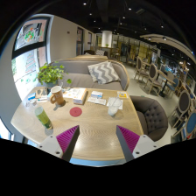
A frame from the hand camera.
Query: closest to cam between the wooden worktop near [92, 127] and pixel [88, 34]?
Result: wooden worktop near [92, 127]
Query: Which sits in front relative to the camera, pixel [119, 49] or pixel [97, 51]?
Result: pixel [97, 51]
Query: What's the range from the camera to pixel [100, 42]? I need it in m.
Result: 4.82
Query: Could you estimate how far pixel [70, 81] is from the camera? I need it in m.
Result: 0.69
